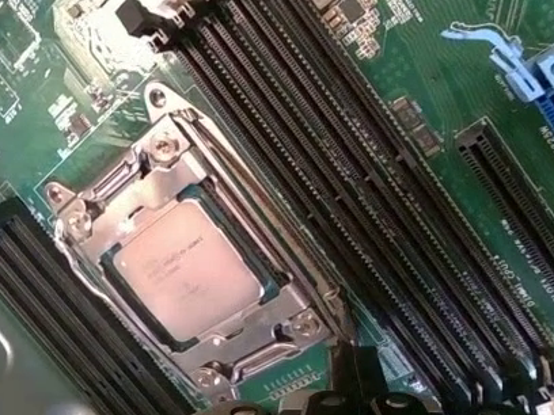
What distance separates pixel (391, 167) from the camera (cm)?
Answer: 13.7 centimetres
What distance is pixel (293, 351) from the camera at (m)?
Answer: 0.169 metres
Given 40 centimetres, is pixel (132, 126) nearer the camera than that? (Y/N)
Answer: Y
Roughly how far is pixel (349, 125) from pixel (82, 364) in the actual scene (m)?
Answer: 0.142 metres
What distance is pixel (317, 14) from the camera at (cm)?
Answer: 13.5 centimetres
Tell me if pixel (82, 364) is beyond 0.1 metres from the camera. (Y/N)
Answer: Y
